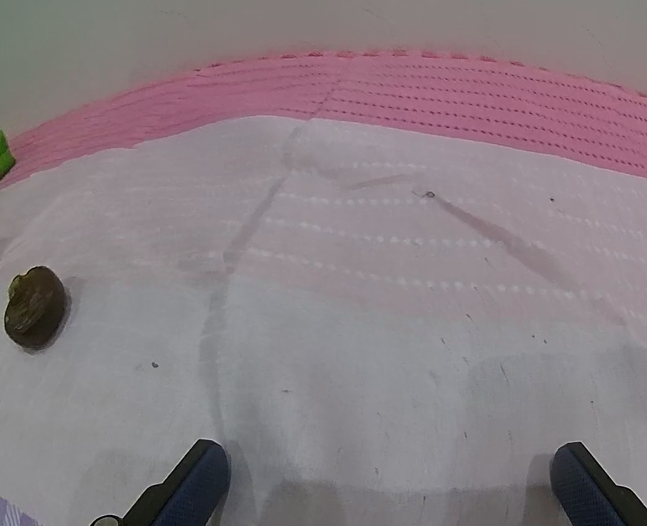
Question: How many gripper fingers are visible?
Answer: Two fingers

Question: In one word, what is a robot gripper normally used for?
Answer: Grasping

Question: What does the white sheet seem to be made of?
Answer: It seems to be made of thin fabric.

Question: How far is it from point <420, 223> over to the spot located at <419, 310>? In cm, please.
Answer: 4.3 cm

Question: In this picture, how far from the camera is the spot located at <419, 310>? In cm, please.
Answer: 13.3 cm

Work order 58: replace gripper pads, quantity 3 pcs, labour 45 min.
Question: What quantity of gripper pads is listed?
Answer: The quantity listed is 3 pcs.

